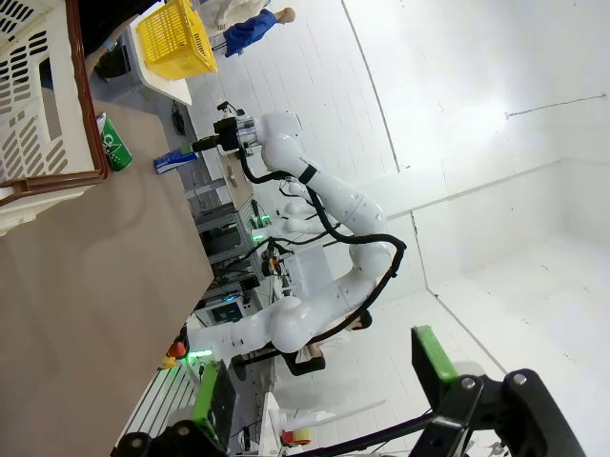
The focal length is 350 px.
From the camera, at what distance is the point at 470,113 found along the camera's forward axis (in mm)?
3498

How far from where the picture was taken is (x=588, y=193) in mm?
3227

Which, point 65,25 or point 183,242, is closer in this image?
point 65,25

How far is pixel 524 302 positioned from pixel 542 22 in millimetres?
3321

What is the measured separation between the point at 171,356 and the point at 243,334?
0.833 feet

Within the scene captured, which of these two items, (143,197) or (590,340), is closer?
(143,197)

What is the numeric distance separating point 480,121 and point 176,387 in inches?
158.96

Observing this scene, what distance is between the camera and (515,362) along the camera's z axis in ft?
8.16

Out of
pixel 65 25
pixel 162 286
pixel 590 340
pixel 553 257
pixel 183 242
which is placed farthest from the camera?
pixel 553 257

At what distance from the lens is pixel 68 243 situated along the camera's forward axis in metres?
0.50

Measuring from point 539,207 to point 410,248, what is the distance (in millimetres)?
1927

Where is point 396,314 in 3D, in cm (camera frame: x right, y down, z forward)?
(115.5, 93.1, 390.5)

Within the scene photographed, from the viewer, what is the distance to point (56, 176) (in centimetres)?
23.5

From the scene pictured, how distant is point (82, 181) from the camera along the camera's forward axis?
0.894 ft

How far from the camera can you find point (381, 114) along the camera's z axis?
3565 millimetres

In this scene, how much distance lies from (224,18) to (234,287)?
1.93 m

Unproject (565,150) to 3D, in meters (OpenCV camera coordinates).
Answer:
(3.435, -1.098, 3.422)

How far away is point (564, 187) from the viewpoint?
3.64 meters

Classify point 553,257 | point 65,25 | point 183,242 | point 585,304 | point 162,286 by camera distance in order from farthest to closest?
point 553,257 > point 585,304 > point 183,242 > point 162,286 > point 65,25

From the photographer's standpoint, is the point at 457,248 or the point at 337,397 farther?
the point at 457,248

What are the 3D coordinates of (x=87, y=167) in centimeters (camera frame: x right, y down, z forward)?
(-21.0, -6.8, 29.3)

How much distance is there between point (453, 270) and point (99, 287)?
4.23 meters

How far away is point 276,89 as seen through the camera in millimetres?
3517
